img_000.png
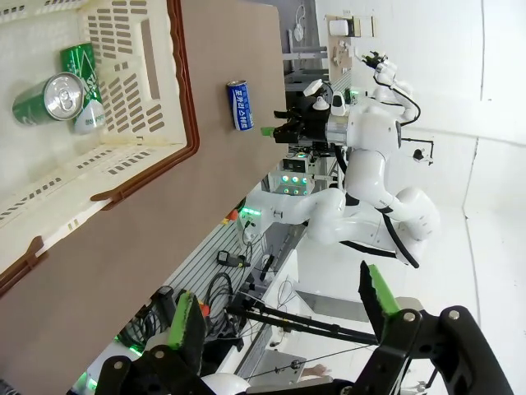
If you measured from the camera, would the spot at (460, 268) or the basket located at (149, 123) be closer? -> The basket located at (149, 123).
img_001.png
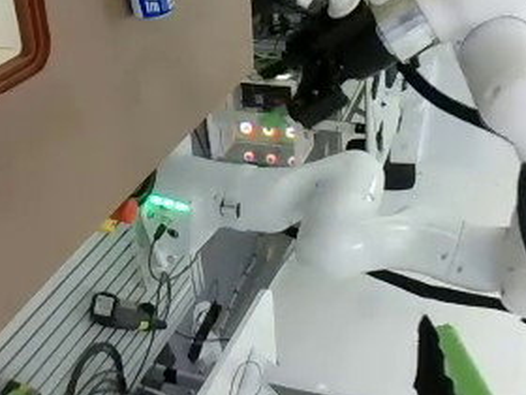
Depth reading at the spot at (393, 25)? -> 69.4 cm.
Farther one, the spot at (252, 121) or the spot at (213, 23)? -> The spot at (252, 121).
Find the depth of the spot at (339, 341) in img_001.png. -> 388.3 cm.
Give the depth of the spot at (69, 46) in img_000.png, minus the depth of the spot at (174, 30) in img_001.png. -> -58.3 cm.
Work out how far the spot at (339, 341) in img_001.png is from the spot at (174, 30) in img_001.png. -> 320.1 cm.
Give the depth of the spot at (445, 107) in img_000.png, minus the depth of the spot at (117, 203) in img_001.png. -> 283.9 cm.
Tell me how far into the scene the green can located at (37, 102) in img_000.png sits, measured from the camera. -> 23.7 cm.
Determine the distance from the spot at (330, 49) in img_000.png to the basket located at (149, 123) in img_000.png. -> 233.3 cm.
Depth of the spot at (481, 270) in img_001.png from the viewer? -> 97.0 cm.
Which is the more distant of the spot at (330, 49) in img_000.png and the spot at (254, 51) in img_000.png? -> The spot at (330, 49) in img_000.png.
